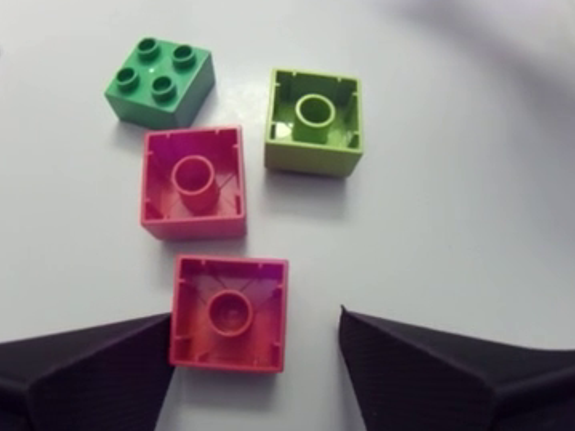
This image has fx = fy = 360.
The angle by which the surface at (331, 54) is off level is 0 deg.
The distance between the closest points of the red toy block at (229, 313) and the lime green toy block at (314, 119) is 3.4 cm.
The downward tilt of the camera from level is 72 deg.
